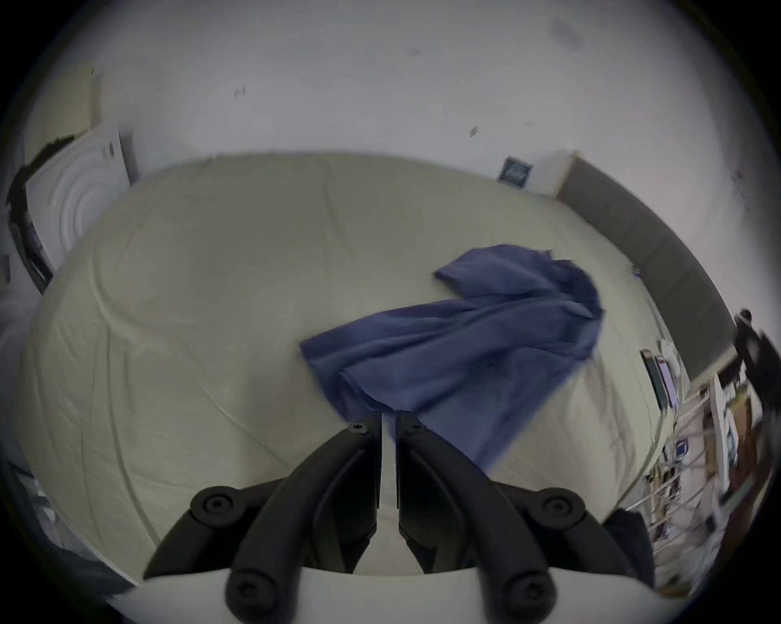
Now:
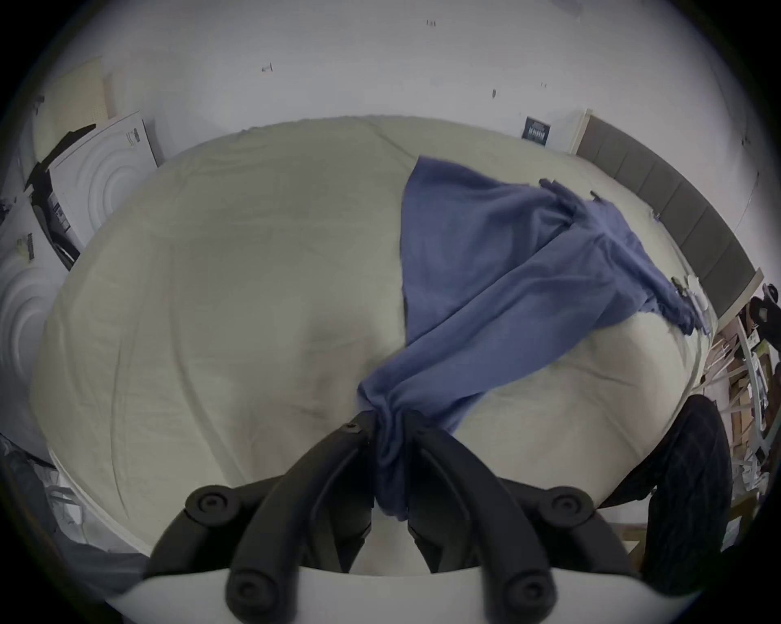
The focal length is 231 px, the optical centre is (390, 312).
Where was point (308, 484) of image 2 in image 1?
on the gripper
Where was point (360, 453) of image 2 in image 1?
on the gripper
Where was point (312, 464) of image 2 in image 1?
on the gripper
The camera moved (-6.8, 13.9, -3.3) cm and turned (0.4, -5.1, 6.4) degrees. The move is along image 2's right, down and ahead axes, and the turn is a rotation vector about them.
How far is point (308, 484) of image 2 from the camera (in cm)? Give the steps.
Match in image 1: it moves with the camera, so can't triangulate
Depth ≈ 5.1 cm
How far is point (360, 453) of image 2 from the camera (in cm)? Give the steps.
Match in image 1: it moves with the camera, so can't triangulate
Depth ≈ 7.2 cm
